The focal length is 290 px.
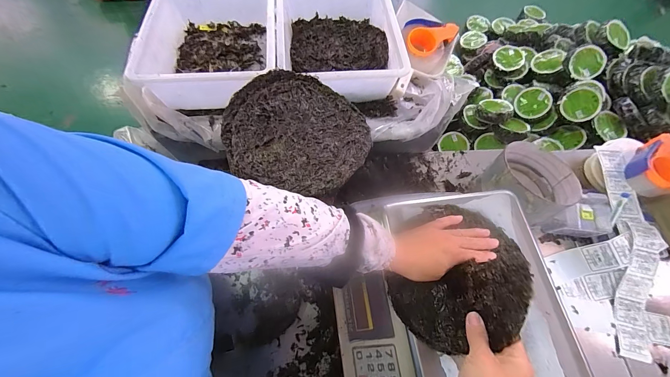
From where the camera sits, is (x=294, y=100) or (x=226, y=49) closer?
(x=294, y=100)

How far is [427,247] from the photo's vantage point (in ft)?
1.225

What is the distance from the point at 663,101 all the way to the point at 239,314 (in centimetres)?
197.1

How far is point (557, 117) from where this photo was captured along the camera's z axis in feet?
4.868

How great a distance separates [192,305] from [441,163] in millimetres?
765

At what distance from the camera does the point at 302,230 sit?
28.4 centimetres

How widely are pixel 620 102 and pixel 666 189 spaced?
1.007m

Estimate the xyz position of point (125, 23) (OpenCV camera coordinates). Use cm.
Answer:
(-155.8, -122.2, 213.7)

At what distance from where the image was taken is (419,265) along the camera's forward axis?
36.9 centimetres

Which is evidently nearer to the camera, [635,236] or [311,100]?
[311,100]

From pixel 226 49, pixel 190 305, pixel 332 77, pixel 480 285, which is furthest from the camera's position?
pixel 226 49

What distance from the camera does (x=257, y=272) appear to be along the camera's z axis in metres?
0.699

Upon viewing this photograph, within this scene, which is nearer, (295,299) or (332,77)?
(332,77)

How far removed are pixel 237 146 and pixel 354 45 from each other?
48.0 centimetres

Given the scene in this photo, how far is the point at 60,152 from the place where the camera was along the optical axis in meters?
0.168

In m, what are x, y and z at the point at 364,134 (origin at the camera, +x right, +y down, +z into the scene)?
(0.045, -0.083, 0.441)

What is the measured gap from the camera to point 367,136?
43.9cm

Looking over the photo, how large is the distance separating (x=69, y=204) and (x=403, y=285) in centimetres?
36.4

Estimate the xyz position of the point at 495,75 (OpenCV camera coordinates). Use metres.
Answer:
(0.932, -0.654, 1.671)

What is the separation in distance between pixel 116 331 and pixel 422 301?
13.40 inches

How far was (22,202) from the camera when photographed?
145mm

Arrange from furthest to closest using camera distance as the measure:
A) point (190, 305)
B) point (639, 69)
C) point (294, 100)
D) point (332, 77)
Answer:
1. point (639, 69)
2. point (332, 77)
3. point (294, 100)
4. point (190, 305)

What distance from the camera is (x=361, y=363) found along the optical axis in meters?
0.447
